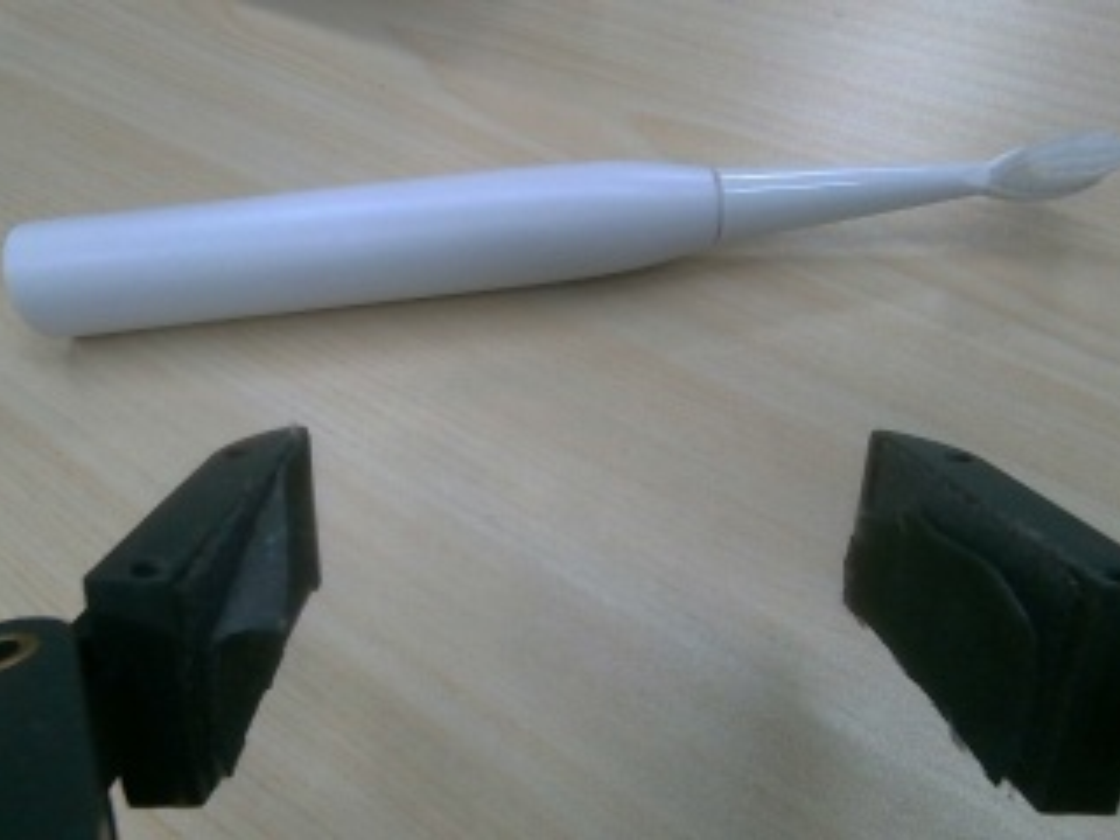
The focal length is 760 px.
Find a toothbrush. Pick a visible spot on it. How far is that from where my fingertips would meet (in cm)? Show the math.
Where the fingertips would meet: at (573, 464), depth ≈ 11.2 cm
Toothbrush: at (439, 236), depth ≈ 16.0 cm
Forward = object depth - fingertip depth = 16.0 - 11.2 = 4.8 cm
Right of the fingertips ≈ -2.4 cm
Down from the fingertips ≈ -4.5 cm
Total distance = √(forward² + right² + down²) = √(4.8² + (-2.4)² + (-4.5)²) = 7.0 cm
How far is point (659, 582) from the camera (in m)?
0.134
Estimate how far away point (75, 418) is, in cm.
16.7
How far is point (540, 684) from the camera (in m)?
0.127
